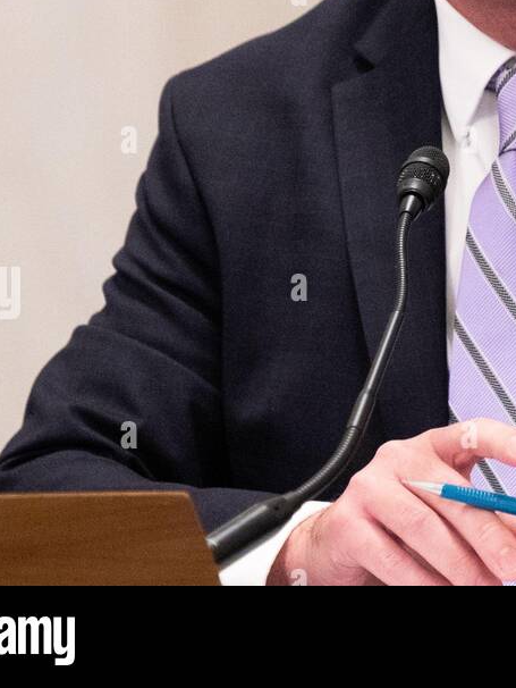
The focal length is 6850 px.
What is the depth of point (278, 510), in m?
3.02
